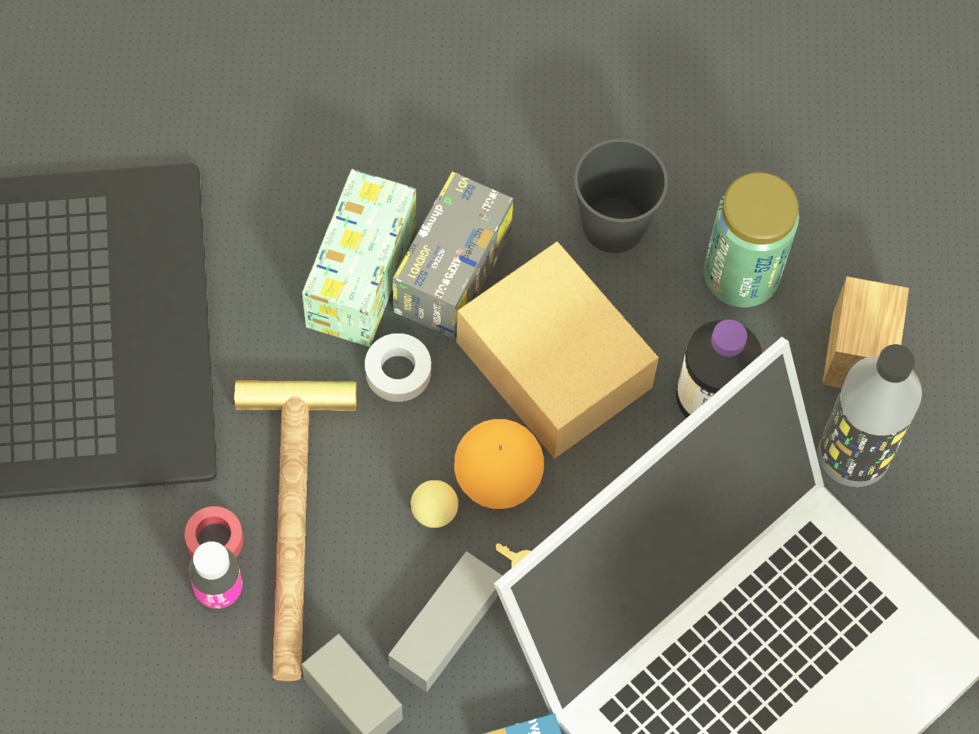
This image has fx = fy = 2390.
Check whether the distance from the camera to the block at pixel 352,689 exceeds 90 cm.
yes

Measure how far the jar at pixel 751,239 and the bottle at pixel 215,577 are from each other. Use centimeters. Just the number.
56

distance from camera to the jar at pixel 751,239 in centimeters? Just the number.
213

